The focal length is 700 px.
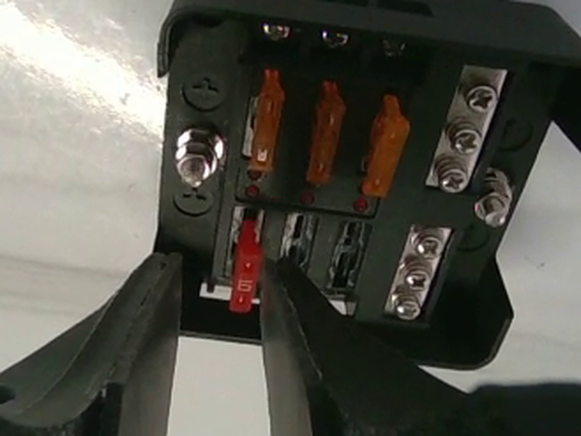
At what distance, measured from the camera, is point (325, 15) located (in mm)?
134

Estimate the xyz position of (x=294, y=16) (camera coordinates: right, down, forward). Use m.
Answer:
(0.001, -0.039, 0.132)

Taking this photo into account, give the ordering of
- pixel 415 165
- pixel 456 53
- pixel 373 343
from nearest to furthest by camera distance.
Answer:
pixel 373 343
pixel 456 53
pixel 415 165

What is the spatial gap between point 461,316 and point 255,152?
0.079 metres

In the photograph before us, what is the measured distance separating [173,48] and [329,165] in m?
0.041

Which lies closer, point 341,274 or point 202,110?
point 202,110

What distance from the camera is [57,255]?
0.201m

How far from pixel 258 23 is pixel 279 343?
6.7 cm

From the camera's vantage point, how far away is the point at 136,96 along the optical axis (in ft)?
0.554

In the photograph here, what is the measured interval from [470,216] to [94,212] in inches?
3.93

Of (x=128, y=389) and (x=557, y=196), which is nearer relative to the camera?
(x=128, y=389)

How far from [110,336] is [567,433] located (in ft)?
0.236

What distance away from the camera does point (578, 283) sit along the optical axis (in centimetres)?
20.6

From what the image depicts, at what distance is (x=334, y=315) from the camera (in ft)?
0.351

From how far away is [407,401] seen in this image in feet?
0.247

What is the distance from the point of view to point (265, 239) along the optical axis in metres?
0.170

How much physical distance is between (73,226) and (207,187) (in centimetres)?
5.3

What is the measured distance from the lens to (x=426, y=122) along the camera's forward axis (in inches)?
5.98

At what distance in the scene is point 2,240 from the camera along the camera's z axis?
0.648 feet

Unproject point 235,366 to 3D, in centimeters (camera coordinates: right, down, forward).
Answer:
(-1.8, 4.8, 22.8)

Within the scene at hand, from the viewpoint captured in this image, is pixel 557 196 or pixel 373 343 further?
pixel 557 196

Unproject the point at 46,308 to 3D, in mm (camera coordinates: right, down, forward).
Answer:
(-77, 28, 214)

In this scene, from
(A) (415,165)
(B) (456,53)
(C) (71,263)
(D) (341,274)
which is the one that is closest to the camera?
(B) (456,53)
